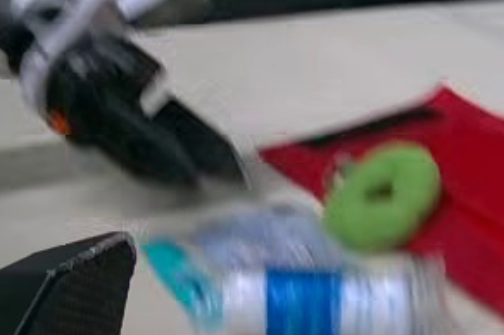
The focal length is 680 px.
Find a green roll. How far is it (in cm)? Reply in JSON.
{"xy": [387, 192], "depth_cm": 38.2}
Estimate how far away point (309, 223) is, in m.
0.39
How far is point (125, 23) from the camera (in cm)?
34.6
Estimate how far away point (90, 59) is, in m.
0.34
